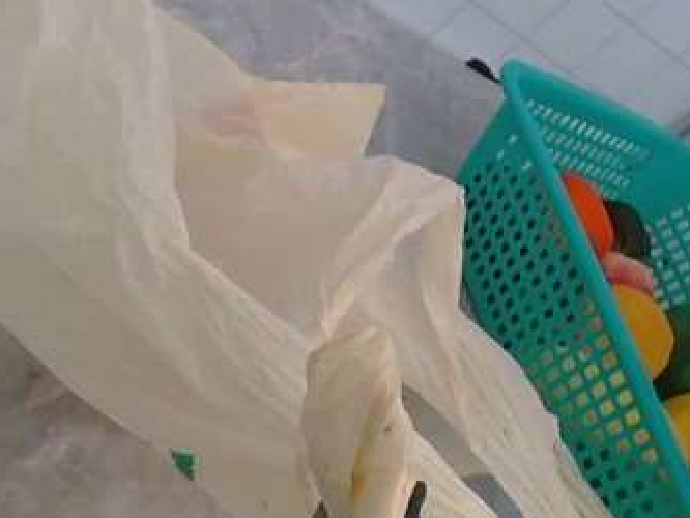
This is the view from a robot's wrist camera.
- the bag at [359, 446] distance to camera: 9.5 centimetres
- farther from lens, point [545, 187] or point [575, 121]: point [575, 121]
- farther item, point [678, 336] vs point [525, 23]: point [525, 23]
